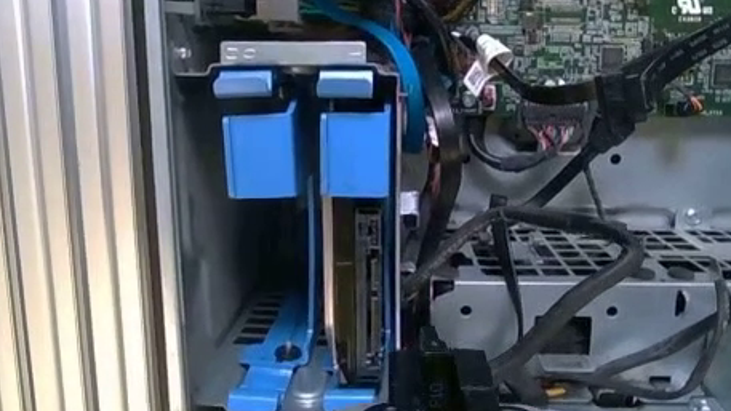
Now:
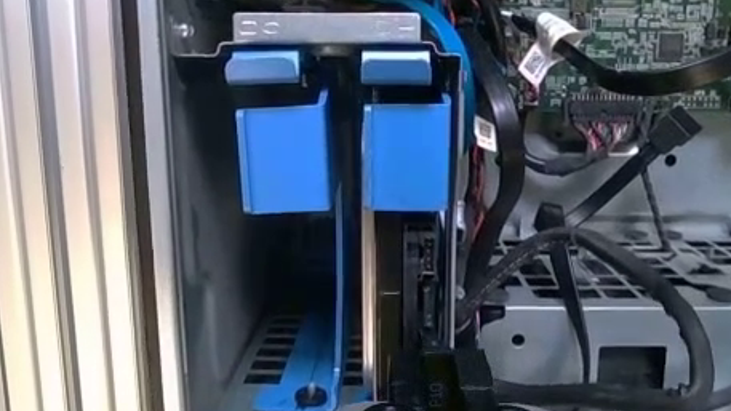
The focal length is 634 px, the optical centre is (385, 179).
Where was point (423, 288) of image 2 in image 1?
[370, 260]
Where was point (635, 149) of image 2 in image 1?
[579, 149]
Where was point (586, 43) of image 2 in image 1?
[537, 56]
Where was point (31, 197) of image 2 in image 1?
[52, 190]
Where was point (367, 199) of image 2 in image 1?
[324, 187]
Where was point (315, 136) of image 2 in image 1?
[285, 137]
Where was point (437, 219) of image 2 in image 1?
[382, 205]
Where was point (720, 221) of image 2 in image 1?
[662, 213]
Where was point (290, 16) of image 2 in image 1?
[264, 44]
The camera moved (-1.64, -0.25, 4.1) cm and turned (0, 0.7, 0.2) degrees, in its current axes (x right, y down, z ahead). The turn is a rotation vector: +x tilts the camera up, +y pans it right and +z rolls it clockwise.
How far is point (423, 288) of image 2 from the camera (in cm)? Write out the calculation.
In image 1: (370, 260)
Lens distortion: small
With the camera's turn undone = (370, 260) rotated by (0, -0.7, -0.2) degrees = (363, 260)
Parallax in x = 363 - 423 = -60 px
Pixels from centre = 363 - 385 = -22 px
Depth = (focal length * move right - pixels from centre * move ahead) / parallax = (634 * (-1.64) - (-22) * 4.1) / (-60) = (-1039.76 - (-90.2)) / (-60) = -949.56 / (-60) = 15.8 cm
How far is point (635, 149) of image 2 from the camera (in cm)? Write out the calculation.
In image 1: (579, 149)
Lens distortion: small
With the camera's turn undone = (579, 149) rotated by (0, -0.7, -0.2) degrees = (570, 148)
Parallax in x = 570 - 635 = -65 px
Pixels from centre = 570 - 385 = 185 px
Depth = (focal length * move right - pixels from centre * move ahead) / parallax = (634 * (-1.64) - 185 * 4.1) / (-65) = (-1039.76 - 758.5) / (-65) = -1798.26 / (-65) = 27.7 cm
